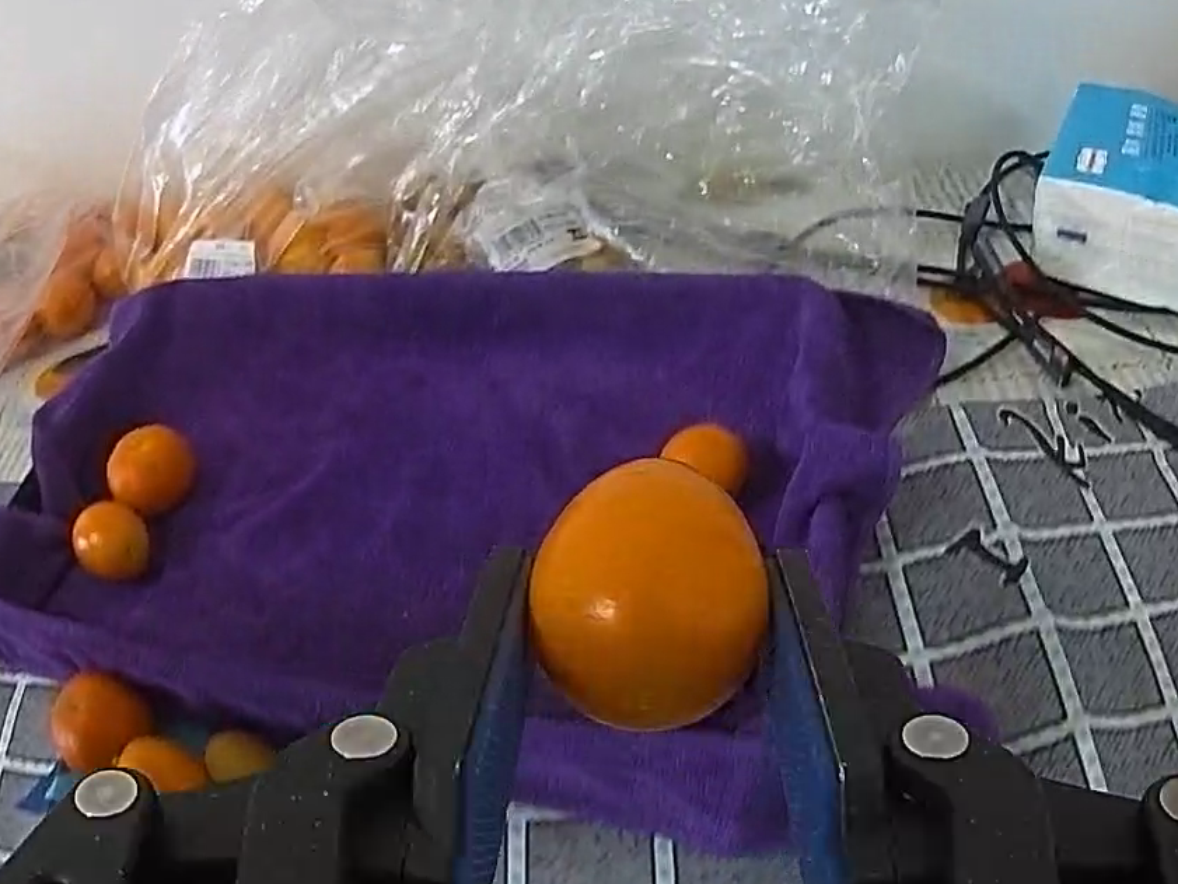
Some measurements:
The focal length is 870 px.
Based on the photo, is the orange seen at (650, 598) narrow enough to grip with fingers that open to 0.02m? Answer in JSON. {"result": false}
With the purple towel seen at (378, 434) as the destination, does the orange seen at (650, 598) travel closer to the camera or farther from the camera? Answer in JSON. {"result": "farther"}
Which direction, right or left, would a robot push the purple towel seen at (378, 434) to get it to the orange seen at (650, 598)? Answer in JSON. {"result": "right"}
